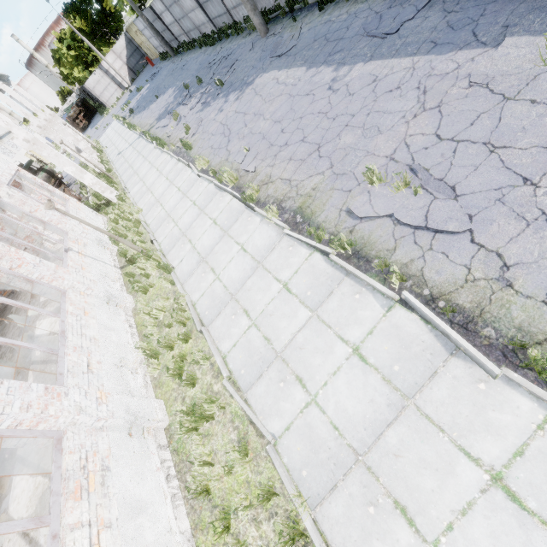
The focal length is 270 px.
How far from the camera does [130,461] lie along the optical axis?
4.76 m

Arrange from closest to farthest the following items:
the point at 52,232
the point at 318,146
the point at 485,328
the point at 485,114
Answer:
the point at 485,328, the point at 485,114, the point at 318,146, the point at 52,232

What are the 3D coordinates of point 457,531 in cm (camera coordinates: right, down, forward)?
(192, 269, 285)

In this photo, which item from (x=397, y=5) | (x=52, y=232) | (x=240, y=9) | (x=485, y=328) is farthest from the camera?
(x=240, y=9)

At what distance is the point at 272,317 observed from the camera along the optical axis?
18.0 ft

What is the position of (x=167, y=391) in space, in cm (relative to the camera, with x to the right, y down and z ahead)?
(-243, 273, 630)

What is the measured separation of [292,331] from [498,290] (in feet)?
10.2

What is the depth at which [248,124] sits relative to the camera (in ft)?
33.6

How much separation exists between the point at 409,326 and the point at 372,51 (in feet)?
26.1

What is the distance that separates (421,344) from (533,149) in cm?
339

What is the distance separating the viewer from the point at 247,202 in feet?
25.0

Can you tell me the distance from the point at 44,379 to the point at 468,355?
9.89 m

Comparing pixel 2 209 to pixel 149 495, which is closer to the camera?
pixel 149 495

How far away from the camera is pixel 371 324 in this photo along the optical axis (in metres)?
4.32

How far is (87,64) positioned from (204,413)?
47692 mm

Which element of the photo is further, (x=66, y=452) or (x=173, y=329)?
(x=173, y=329)

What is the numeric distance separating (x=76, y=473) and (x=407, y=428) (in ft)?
15.6

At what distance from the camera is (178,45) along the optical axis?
26547 millimetres

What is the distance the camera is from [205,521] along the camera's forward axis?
4.43 meters

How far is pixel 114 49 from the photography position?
35.9 metres

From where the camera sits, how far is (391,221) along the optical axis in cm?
492

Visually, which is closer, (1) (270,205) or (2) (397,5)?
(1) (270,205)

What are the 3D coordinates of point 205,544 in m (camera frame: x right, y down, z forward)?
(-1.06, 4.23, 4.27)
